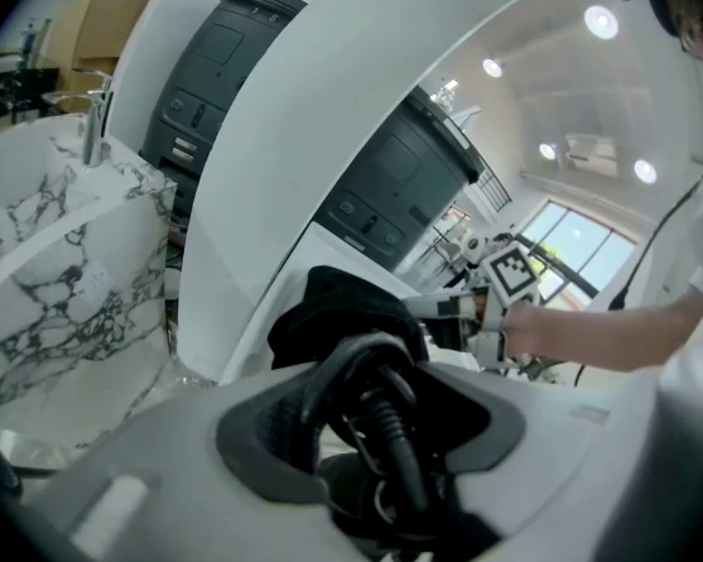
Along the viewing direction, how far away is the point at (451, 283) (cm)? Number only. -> 301
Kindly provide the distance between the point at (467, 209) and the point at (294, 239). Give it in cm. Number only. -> 632
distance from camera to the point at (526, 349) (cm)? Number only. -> 18
